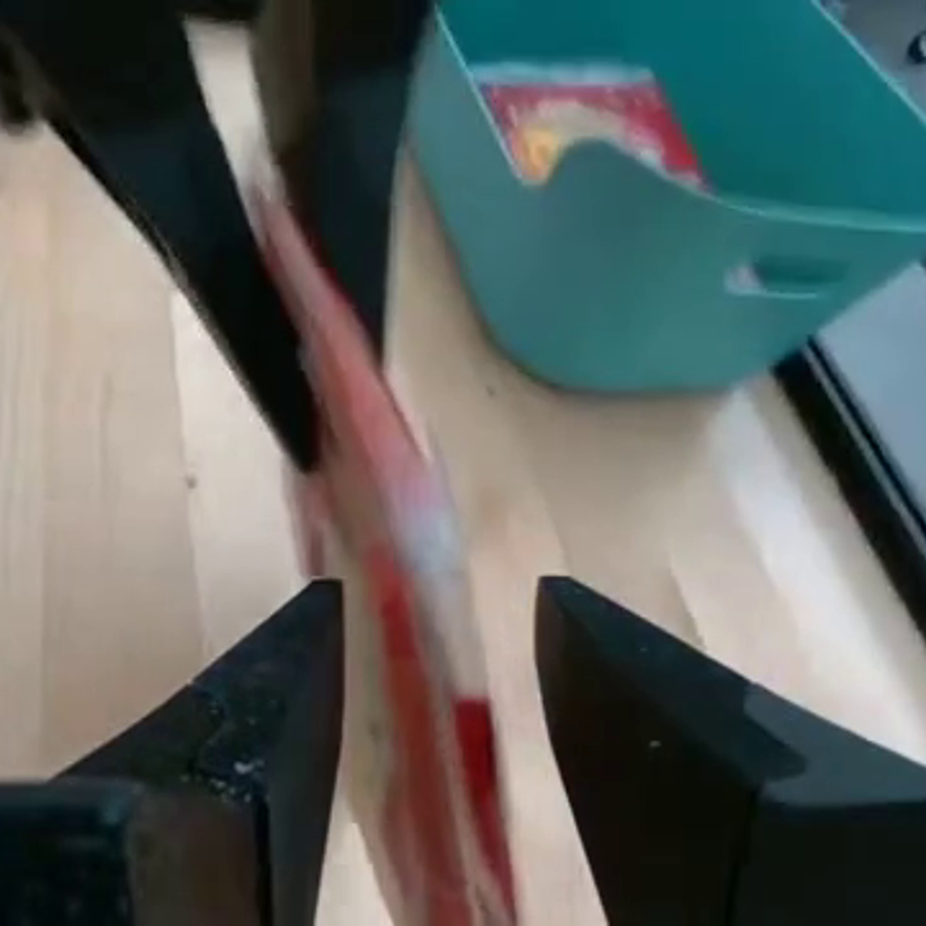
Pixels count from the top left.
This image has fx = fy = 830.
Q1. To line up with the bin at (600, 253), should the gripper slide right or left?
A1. right

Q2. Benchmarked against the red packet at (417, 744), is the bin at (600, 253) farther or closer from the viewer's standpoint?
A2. farther

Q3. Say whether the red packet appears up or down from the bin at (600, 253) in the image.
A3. down

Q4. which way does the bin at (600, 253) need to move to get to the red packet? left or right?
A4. left

